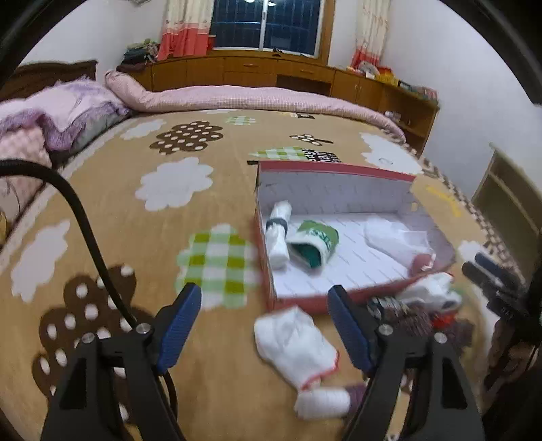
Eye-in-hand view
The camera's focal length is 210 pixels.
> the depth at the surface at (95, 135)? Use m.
about 0.560 metres
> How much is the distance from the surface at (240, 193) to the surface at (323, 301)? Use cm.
about 23.4 centimetres
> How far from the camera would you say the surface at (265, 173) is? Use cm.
about 26.4 centimetres
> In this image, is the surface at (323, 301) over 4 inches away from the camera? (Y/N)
Y
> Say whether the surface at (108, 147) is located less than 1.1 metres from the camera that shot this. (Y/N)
Y
